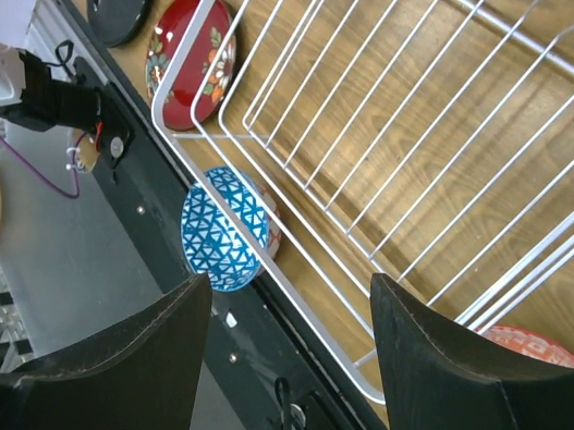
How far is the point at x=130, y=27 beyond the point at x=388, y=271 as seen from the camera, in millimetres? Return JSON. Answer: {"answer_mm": 213}
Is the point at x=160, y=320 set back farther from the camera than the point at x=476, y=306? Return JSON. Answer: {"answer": false}
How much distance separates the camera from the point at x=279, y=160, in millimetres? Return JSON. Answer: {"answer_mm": 410}
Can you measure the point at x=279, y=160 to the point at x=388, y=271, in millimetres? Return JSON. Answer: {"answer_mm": 145}
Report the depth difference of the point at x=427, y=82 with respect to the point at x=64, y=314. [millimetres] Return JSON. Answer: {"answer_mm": -385}
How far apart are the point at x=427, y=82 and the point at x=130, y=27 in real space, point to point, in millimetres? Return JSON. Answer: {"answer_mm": 421}
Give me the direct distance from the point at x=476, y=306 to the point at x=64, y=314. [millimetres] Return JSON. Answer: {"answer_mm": 678}
